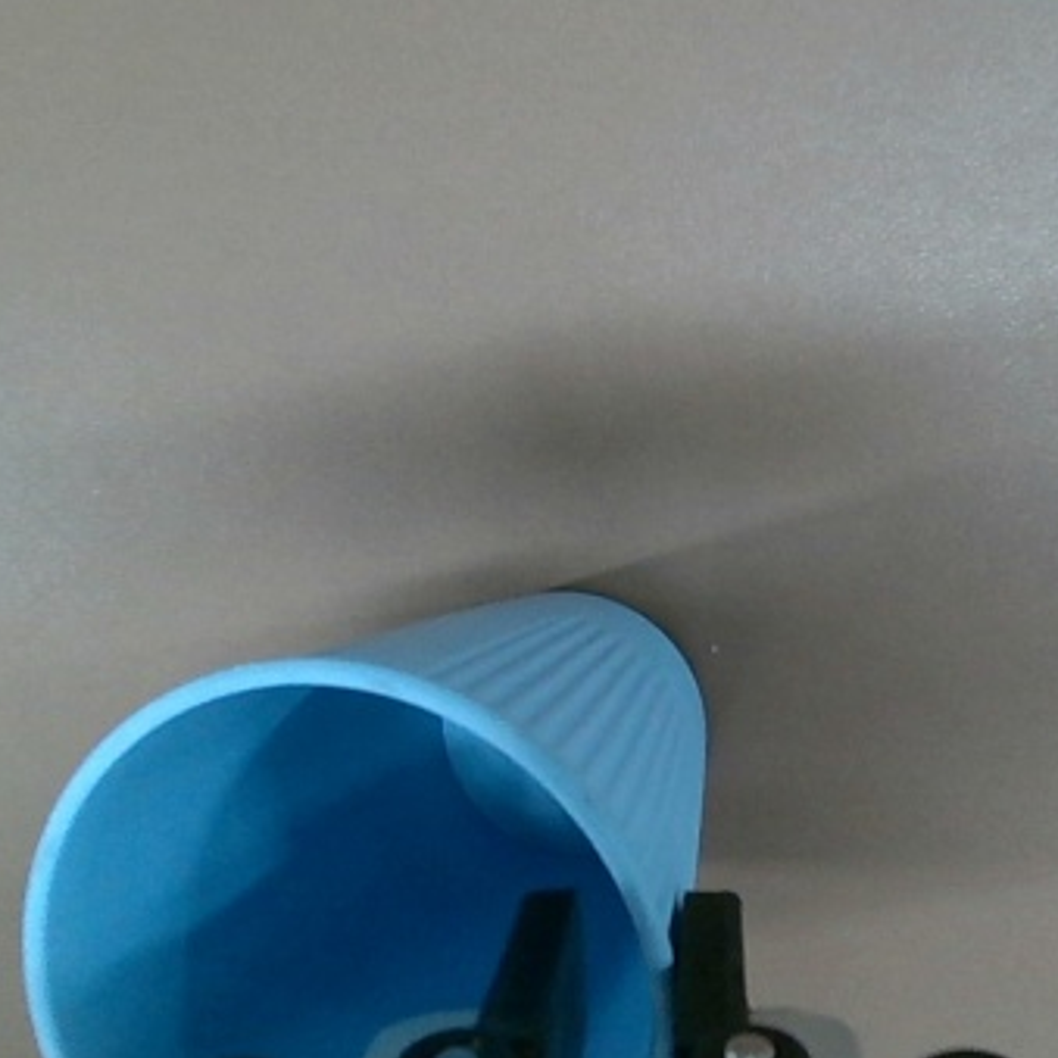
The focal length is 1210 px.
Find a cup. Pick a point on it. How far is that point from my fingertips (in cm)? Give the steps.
Where the fingertips would meet: pixel (627, 959), depth ≈ 16.4 cm
Cup: pixel (285, 866), depth ≈ 18.8 cm
Ahead = object depth − fingertip depth = 18.8 − 16.4 = 2.4 cm
Right of the fingertips ≈ -5.5 cm
Down from the fingertips ≈ -0.6 cm
Total distance = √(ahead² + right² + down²) = √(2.4² + (-5.5)² + (-0.6)²) = 6.0 cm
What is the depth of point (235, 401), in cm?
24.5
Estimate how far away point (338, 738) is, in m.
0.207
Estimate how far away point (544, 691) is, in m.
0.154
